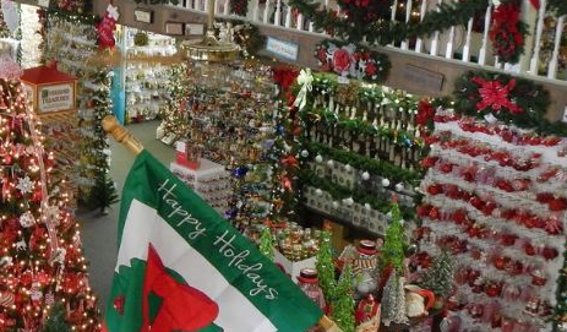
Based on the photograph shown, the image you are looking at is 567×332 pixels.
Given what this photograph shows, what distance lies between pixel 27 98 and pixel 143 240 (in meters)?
2.69

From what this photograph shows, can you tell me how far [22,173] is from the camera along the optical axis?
4910 millimetres

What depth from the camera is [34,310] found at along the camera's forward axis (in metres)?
5.18

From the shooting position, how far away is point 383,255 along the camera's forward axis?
4.84 m

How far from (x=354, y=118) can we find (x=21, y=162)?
5116mm

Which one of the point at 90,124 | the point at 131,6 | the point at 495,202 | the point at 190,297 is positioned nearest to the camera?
the point at 190,297

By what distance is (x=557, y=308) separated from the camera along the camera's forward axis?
696 centimetres

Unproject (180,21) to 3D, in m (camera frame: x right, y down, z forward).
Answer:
(-0.99, -1.39, 7.94)

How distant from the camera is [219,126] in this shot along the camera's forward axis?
8780mm

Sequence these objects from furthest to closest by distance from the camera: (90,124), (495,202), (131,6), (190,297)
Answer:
(90,124) → (131,6) → (495,202) → (190,297)

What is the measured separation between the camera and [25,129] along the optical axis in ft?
16.2

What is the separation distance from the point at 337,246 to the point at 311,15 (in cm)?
337

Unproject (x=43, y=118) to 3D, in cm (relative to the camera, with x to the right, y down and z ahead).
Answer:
(-243, -49, 819)

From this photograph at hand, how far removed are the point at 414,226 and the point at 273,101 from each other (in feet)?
6.31

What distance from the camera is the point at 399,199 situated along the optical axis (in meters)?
8.98

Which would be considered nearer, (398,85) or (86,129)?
(398,85)

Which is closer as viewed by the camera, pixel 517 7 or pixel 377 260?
pixel 377 260

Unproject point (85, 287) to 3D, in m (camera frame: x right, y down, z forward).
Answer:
(-1.34, 0.82, 5.48)

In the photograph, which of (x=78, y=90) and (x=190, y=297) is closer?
(x=190, y=297)

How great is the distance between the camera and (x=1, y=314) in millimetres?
5102

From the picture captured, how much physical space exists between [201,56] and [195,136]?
143 inches

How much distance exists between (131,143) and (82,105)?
7798mm

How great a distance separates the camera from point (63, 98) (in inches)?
269
